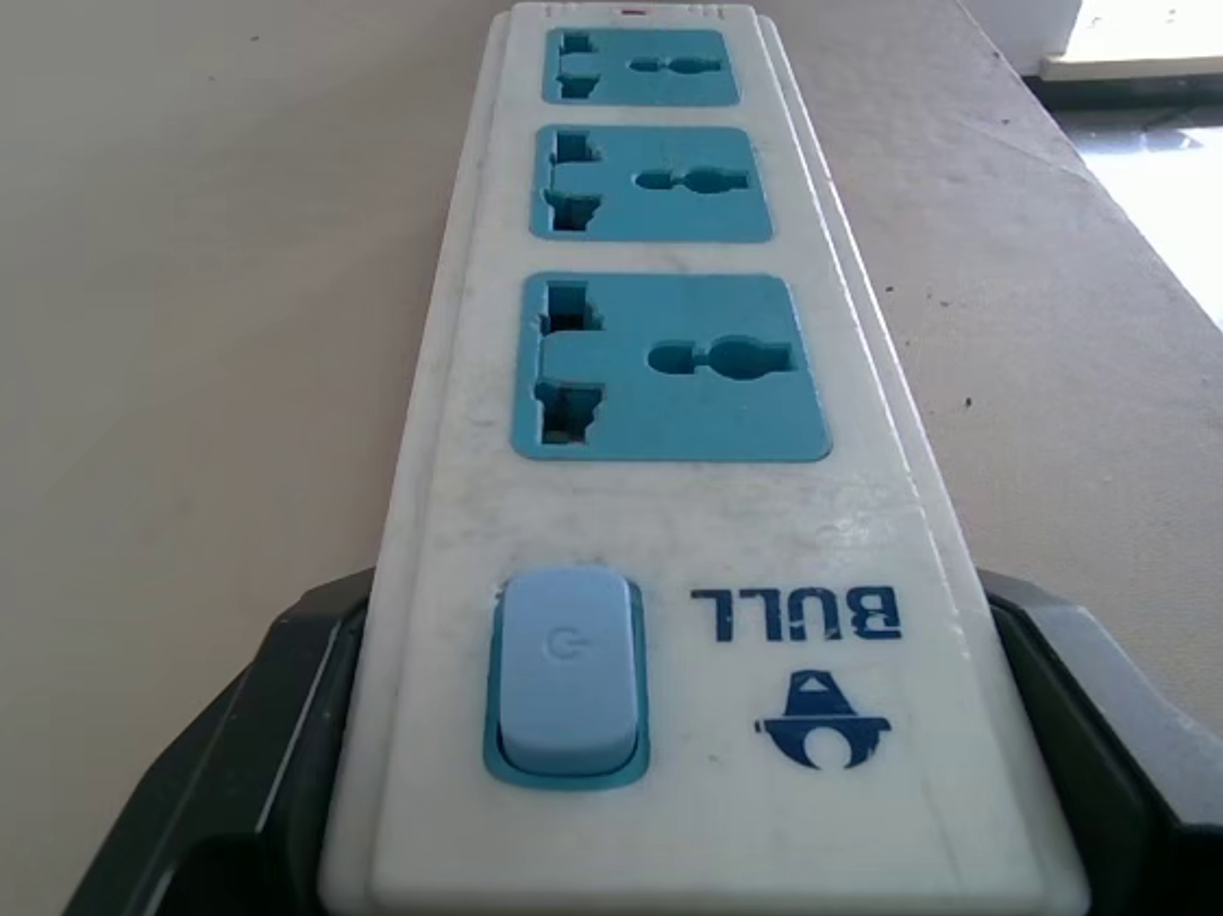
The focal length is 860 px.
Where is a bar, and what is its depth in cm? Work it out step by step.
Location: (669, 438)
Endpoints: (372, 632), (918, 434)
Span in the image = sqrt((918 - 372)**2 + (632 - 434)**2) = 581 px
Actual span ~ 5.8 cm
Depth = focal length * actual span / span in the image = 860 * 5.8 / 581 = 8.6 cm
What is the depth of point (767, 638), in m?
0.072
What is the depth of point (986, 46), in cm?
23.2
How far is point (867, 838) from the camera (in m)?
0.062
